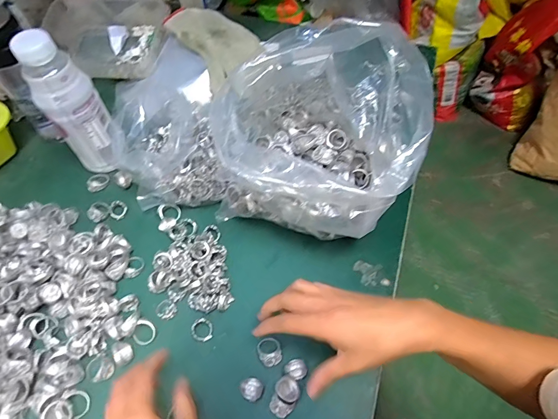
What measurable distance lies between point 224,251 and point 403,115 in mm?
257

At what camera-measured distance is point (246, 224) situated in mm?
480

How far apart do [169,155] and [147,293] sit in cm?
17.7

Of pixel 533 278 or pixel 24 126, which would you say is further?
pixel 533 278

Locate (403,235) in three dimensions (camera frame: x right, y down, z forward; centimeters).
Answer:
(16.1, 3.3, 47.0)

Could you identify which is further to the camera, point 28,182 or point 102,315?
point 28,182

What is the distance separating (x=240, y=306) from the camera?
0.427 m

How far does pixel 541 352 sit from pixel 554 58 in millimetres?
1491

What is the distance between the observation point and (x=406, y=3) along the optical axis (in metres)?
1.359

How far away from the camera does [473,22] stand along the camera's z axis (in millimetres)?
1337

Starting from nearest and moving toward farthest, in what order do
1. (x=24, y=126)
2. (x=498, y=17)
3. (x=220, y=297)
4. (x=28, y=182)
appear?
(x=220, y=297), (x=28, y=182), (x=24, y=126), (x=498, y=17)

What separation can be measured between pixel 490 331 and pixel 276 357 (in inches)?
8.12

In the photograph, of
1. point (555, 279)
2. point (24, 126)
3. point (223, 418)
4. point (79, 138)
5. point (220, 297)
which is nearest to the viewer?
point (223, 418)

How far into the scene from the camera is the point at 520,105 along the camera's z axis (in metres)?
1.512

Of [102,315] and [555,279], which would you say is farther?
[555,279]

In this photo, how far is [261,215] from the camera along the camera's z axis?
0.459 m

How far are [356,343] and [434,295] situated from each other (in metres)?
0.935

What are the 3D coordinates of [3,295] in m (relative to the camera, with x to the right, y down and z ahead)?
(-0.305, 0.096, 0.400)

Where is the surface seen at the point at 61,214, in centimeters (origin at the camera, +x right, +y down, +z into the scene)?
(-27.9, 0.7, 46.4)

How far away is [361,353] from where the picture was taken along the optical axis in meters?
0.305

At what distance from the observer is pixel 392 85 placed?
36.1 cm

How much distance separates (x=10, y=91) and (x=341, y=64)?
0.437 meters

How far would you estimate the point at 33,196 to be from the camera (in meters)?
0.507
